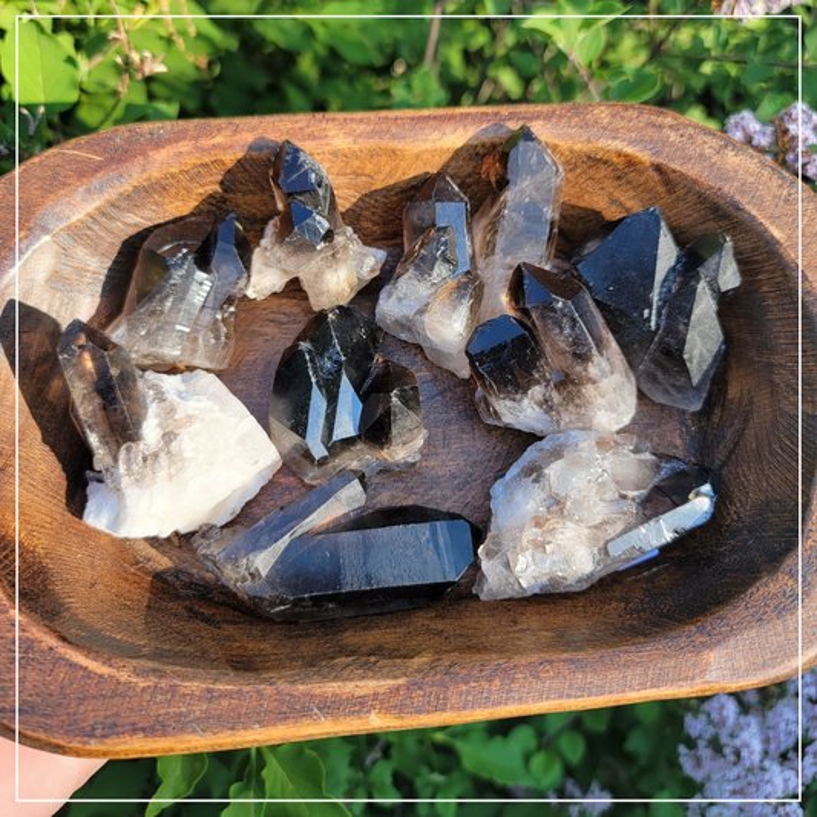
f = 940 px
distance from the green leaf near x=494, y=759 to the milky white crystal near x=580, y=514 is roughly 10.1 centimetres
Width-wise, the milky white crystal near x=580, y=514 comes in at 4.7 centimetres.
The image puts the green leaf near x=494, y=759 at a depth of 33.6 centimetres.
